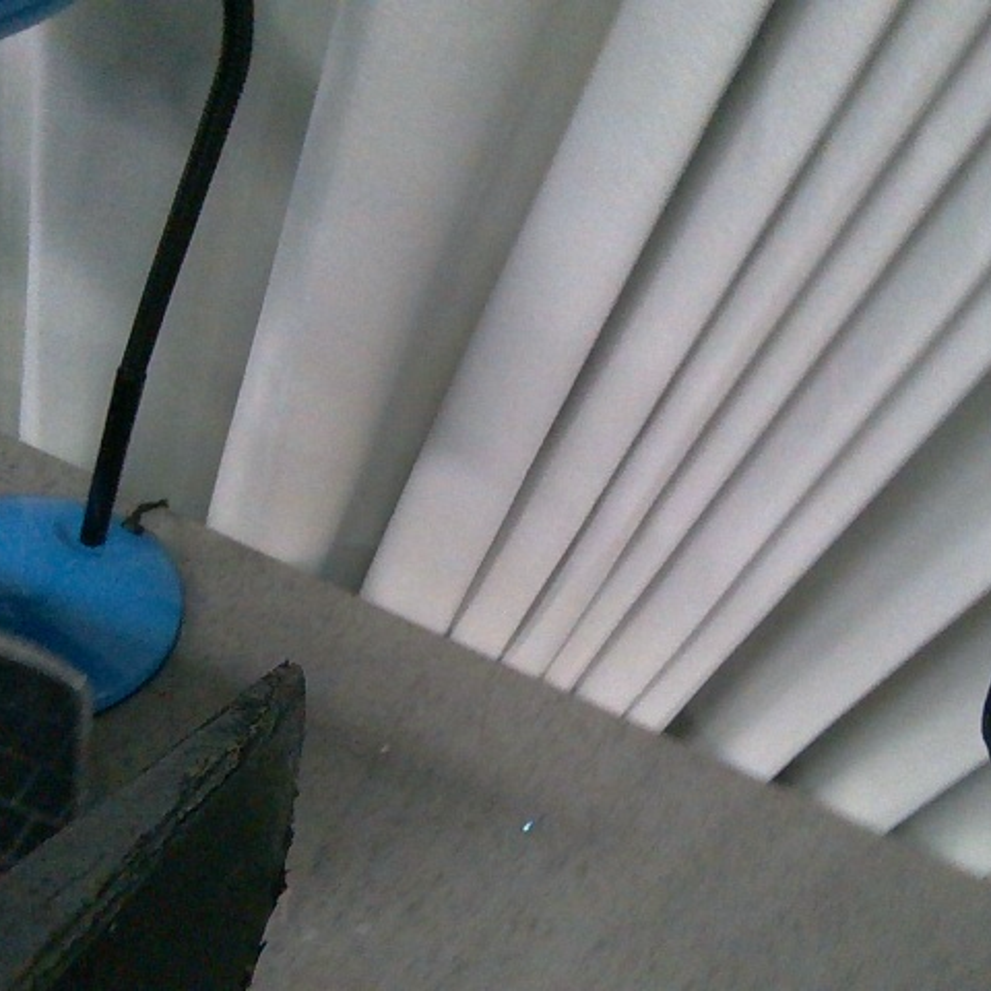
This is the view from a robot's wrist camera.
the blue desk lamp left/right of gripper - left
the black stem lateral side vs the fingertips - left
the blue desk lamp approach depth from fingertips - 248 millimetres
